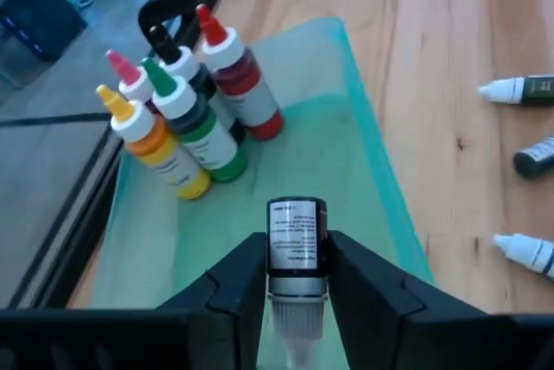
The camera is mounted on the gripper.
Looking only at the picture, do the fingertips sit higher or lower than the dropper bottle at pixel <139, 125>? lower
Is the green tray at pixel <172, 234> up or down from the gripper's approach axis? down
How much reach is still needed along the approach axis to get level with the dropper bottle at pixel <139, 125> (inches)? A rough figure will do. 5
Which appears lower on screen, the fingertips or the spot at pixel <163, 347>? the spot at pixel <163, 347>
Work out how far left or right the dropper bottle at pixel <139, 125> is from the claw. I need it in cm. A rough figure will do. left by 10
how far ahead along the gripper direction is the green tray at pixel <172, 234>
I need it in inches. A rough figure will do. 6
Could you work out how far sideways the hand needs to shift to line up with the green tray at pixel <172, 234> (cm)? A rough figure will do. left by 9
